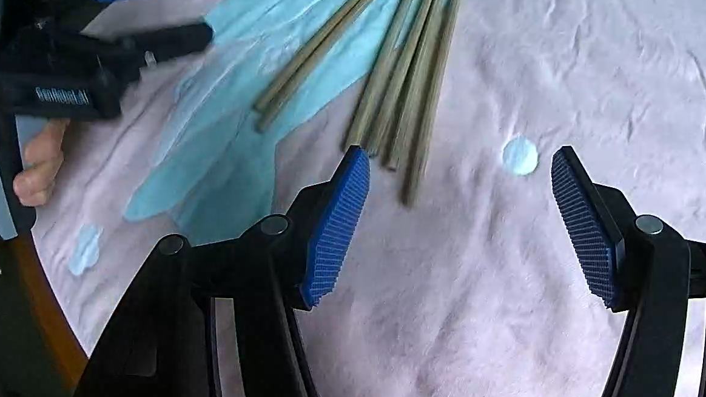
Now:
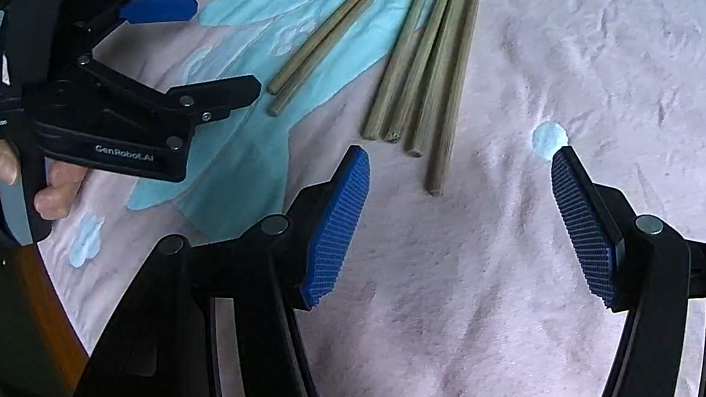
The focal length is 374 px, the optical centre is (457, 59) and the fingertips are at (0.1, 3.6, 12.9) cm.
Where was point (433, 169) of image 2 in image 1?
[408, 183]
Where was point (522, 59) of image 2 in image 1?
[495, 77]
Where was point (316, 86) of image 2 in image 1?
[301, 103]
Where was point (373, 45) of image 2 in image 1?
[354, 64]
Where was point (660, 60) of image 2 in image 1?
[632, 75]
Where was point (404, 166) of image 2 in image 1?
[381, 181]
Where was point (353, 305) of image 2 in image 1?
[334, 310]
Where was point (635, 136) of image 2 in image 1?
[603, 150]
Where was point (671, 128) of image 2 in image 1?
[640, 142]
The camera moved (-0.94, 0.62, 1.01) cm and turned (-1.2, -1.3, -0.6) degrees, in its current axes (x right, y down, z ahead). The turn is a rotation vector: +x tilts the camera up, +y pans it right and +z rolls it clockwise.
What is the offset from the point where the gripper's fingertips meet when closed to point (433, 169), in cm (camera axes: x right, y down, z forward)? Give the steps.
Same point in image 1: (408, 183)
Lens distortion: too large to triangulate
Estimated depth ≈ 16.7 cm
Right of the camera ≈ -1.1 cm
Down from the camera ≈ 5.1 cm
Offset = (right, down, depth) − fingertips = (-1.1, 5.1, 16.7) − (0.1, 3.6, 12.9) = (-1.2, 1.5, 3.8) cm
Between the fingers? no
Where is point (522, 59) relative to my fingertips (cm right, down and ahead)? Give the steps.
Same point in image 1: (495, 77)
Lens distortion: small
With the camera's turn undone = (495, 77) rotated by (1.2, 1.3, 0.6) degrees = (503, 70)
Disparity in x = 503 − 522 = -19 px
Pixels from centre = 503 − 457 = 46 px
Depth = (focal length × move right − pixels from centre × move ahead) ÷ disparity = (374 × (-0.94) − 46 × 1.01) ÷ (-19) = (-351.56 − 46.46) ÷ (-19) = -398.02 ÷ (-19) = 20.9 cm
Right of the camera = (x − centre x) × depth ÷ focal length = (522 − 457) × 20.9 ÷ 374 = 3.6 cm
Down from the camera = (y − centre y) × depth ÷ focal length = (59 − 59) × 20.9 ÷ 374 = 0.0 cm
Offset = (right, down, depth) − fingertips = (3.6, 0.0, 20.9) − (0.1, 3.6, 12.9) = (3.5, -3.6, 8.0) cm
Between the fingers? no
